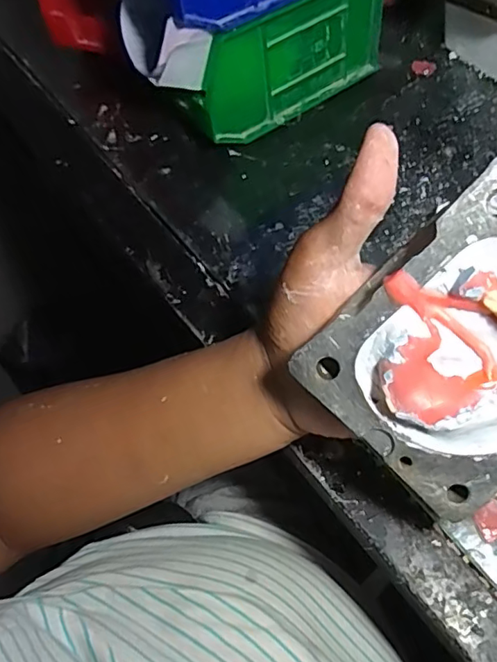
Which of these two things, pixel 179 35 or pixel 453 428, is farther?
pixel 179 35

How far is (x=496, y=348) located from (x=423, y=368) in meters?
0.035

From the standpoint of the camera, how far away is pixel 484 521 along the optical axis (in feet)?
0.891

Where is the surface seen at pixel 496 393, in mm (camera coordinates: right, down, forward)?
(112, 28, 226)

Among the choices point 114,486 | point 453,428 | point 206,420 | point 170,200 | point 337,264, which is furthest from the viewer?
point 170,200

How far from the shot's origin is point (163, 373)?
0.327 meters

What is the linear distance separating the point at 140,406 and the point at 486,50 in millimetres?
394

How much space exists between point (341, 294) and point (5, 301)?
80.1 cm

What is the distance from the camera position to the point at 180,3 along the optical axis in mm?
344

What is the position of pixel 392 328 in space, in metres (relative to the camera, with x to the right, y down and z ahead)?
(0.064, 0.000, 0.232)

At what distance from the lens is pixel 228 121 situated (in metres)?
0.428

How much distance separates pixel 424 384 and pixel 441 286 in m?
0.044

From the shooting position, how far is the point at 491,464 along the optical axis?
23.3cm

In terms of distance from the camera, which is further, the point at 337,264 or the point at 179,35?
the point at 179,35

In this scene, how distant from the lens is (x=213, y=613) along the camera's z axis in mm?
305

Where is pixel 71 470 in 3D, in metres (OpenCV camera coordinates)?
(-0.102, 0.085, 0.339)

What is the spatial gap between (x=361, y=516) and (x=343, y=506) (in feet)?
0.038

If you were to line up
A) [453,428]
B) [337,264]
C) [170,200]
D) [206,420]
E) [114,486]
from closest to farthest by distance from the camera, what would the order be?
[453,428]
[337,264]
[206,420]
[114,486]
[170,200]

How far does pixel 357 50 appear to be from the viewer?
445 millimetres

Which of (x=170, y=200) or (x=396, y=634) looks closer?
(x=396, y=634)

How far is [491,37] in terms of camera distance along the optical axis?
429 mm

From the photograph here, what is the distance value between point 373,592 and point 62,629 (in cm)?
20.2

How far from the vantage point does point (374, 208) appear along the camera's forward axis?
0.243 metres
